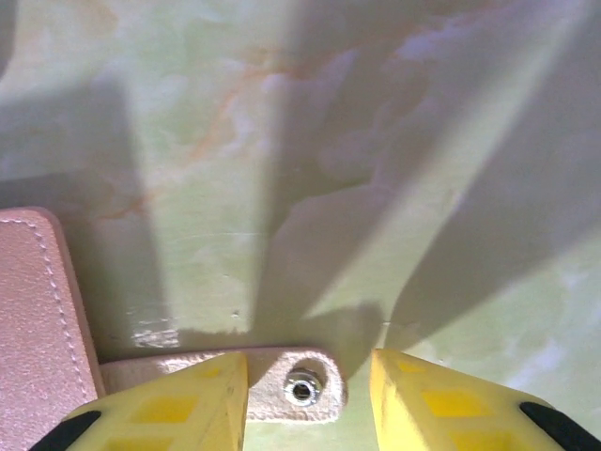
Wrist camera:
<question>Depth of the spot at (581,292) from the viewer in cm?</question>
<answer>9.4</answer>
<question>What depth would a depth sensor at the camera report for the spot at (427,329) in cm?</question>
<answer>9.5</answer>
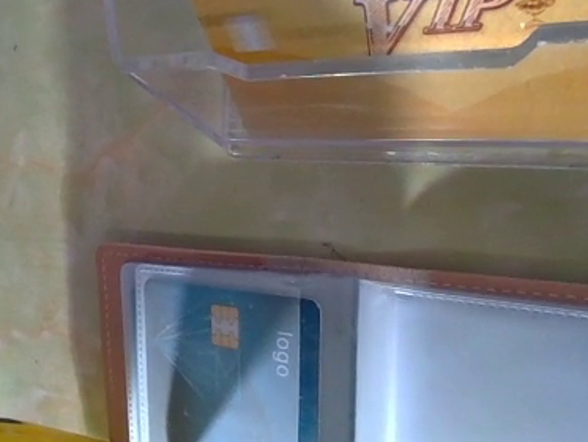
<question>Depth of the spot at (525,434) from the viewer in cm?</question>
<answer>12.8</answer>
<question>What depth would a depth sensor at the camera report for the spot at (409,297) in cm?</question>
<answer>13.6</answer>
